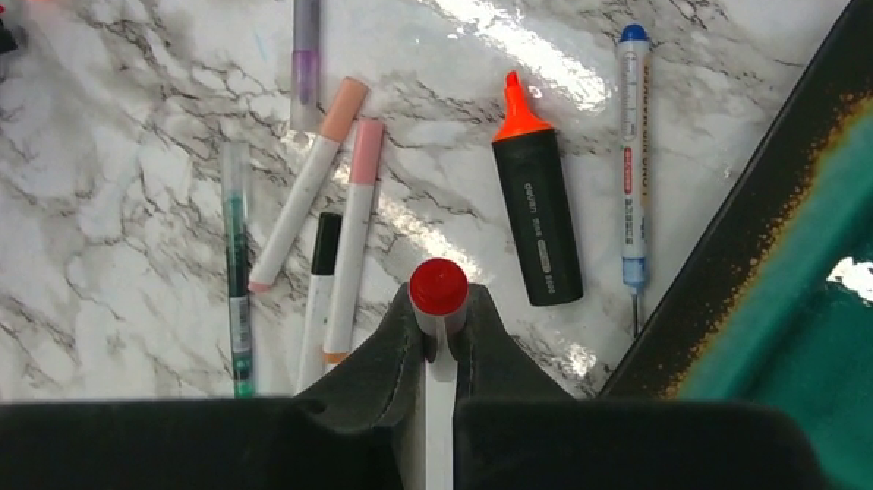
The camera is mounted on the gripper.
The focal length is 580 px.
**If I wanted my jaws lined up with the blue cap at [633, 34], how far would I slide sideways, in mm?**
70 to the right

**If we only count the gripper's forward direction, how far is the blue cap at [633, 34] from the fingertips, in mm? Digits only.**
120

